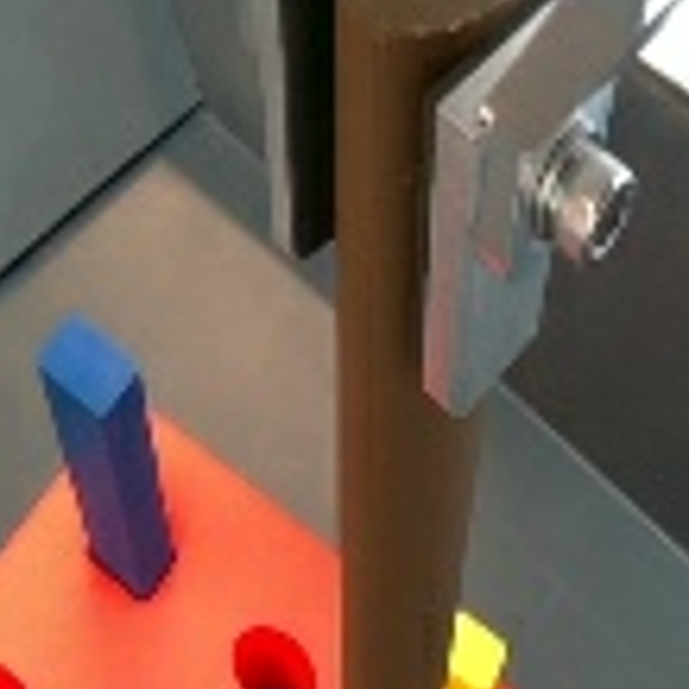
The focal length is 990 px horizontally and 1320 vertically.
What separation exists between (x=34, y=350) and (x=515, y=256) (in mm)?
453

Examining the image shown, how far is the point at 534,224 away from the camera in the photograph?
0.389ft

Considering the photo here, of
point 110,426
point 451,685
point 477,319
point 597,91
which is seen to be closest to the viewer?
point 597,91

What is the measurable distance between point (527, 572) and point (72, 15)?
1.139 ft

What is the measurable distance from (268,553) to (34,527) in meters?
0.102

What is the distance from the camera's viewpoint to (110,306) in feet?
1.804

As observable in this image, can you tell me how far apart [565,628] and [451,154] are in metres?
0.377

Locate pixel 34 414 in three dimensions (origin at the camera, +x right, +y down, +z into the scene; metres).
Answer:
(-0.161, 0.028, 0.514)

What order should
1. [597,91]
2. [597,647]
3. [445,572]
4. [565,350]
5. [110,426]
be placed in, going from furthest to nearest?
[565,350], [597,647], [110,426], [445,572], [597,91]

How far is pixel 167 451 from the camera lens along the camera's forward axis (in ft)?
1.466

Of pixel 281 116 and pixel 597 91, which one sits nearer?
pixel 597 91

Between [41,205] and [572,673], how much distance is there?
34.6 centimetres

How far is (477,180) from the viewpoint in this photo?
0.117 meters

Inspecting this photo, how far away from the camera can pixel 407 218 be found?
137 mm

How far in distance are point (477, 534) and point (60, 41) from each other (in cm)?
31.5

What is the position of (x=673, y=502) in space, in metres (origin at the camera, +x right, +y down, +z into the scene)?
(0.163, 0.059, 0.483)

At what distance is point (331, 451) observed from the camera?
509 millimetres

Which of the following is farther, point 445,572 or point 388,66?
point 445,572

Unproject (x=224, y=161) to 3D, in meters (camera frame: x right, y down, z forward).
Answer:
(-0.072, -0.082, 0.604)

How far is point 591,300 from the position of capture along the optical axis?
0.481m

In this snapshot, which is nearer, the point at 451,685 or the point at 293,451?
the point at 451,685

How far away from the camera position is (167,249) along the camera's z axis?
22.45 inches

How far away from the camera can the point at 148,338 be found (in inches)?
21.27
